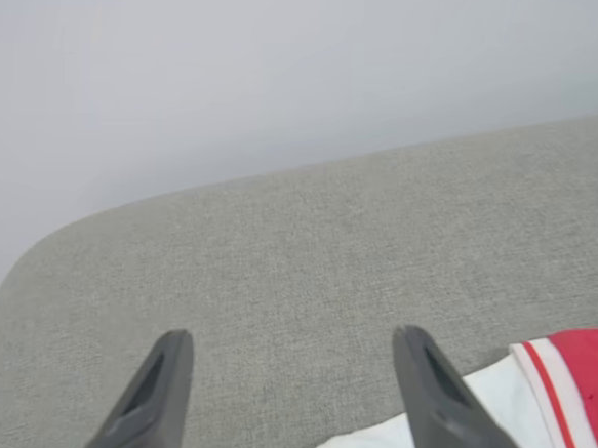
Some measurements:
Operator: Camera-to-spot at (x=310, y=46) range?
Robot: 0.483 m
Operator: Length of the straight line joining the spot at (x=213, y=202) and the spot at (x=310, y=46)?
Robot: 0.178 m
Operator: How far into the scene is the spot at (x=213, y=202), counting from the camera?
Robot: 0.423 m
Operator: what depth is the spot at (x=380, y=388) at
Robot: 0.261 m
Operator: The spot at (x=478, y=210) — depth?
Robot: 0.362 m
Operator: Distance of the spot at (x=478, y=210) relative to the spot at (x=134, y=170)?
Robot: 0.382 m
